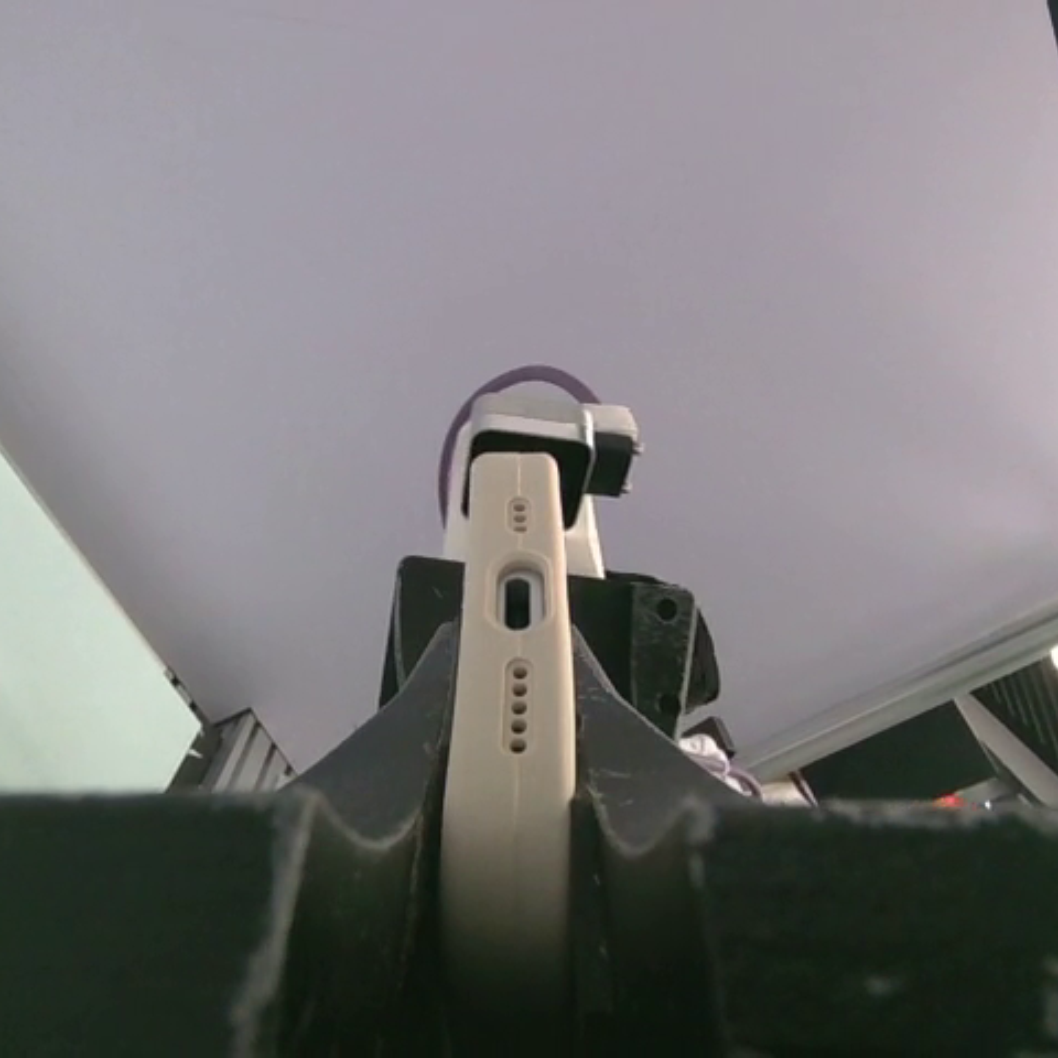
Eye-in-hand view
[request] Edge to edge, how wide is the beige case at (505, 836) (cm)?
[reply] The beige case at (505, 836): about 1.4 cm.
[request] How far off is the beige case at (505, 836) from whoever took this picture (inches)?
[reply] The camera is 3.4 in from the beige case at (505, 836).
